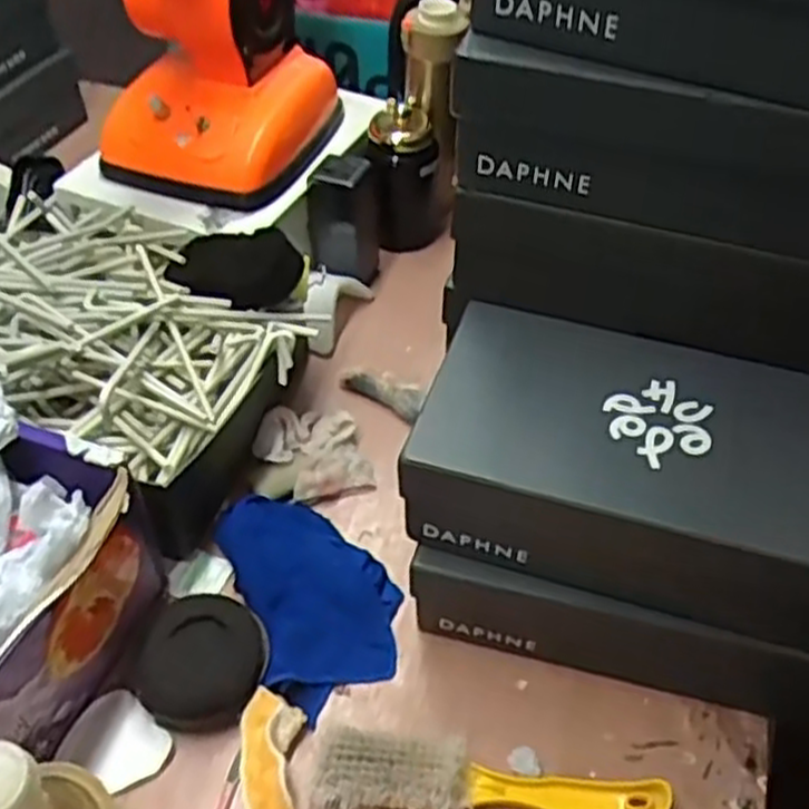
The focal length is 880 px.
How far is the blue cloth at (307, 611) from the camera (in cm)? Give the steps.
Endpoints: (243, 497), (361, 684)
True span: about 17.1 cm
Span in pixels = sqrt((361 - 243)^2 + (684 - 497)^2) = 221 px
Depth = focal length * true span / span in pixels = 880 * 17.1 / 221 = 68.1 cm
